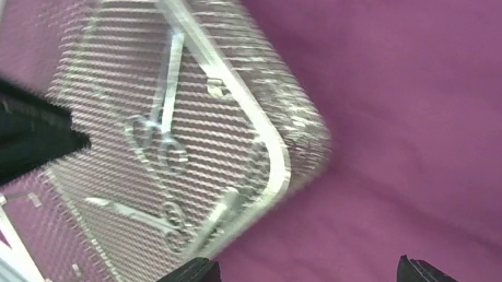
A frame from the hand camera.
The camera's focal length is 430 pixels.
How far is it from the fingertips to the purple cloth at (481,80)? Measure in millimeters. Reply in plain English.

Distance from the claw tips to the purple cloth at (481,80) is estimated at 140 mm.

